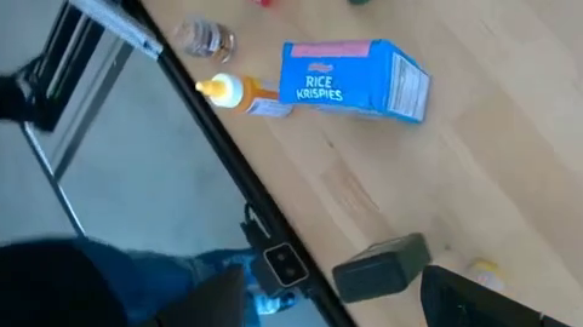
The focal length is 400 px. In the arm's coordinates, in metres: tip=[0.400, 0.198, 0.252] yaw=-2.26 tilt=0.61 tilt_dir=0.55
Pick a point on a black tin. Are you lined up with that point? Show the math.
Black tin: pixel (381, 269)
Where the gripper would land if lowered vertically: (487, 193)
Gap right in the image ≈ -0.058 m
Gap up in the image ≈ -0.053 m
Image right, in the arm's axes = (cos(yaw), sin(yaw)) = (cos(-2.26), sin(-2.26)) = (-0.636, -0.772)
Image up, in the arm's axes = (-sin(yaw), cos(yaw)) = (0.772, -0.636)
Move = gap right × image right + gap up × image up = -0.058 × (-0.636, -0.772) + (-0.053) × (0.772, -0.636) = (-0.004, 0.078) m
Target = tip + move = (0.400, 0.198) + (-0.004, 0.078) = (0.396, 0.276) m
Distance to move = √((-0.004)² + 0.078²) = 0.078 m
Lined up (within 0.02 m)? 0.078 ≥ 0.02, so no
